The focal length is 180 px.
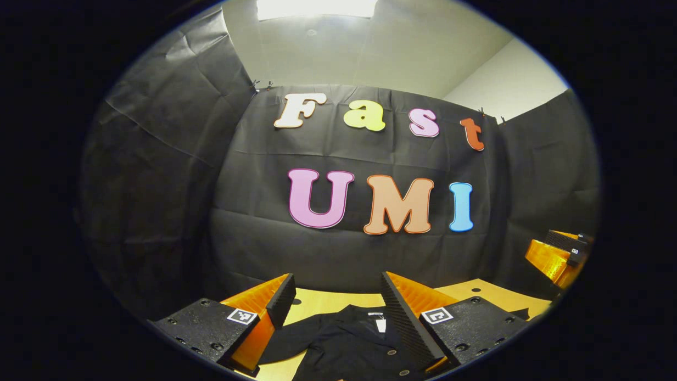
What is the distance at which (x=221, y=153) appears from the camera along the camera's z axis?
75.7cm

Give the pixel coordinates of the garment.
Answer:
(345,348)

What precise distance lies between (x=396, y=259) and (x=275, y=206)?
0.616 m

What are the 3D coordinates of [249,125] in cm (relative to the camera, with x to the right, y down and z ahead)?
(-54.2, -44.7, 88.3)

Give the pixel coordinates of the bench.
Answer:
[482,290]

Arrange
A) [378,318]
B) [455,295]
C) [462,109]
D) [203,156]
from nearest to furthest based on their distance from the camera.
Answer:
[378,318] → [455,295] → [203,156] → [462,109]

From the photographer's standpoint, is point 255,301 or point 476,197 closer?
point 255,301

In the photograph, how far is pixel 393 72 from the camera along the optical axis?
5.328 ft

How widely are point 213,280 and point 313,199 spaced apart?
0.750 meters

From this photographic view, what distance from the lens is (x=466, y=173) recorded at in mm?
718

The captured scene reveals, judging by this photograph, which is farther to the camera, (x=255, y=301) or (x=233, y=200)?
(x=233, y=200)

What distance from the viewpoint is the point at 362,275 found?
0.677m

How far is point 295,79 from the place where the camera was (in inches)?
79.62

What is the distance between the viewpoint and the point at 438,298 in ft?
0.252

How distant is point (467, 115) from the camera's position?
81.5 centimetres

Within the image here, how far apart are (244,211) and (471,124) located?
1.416 metres

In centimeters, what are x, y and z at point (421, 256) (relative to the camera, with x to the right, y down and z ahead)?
(38.1, 34.0, 67.6)

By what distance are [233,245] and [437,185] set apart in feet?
3.387

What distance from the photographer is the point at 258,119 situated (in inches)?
35.18
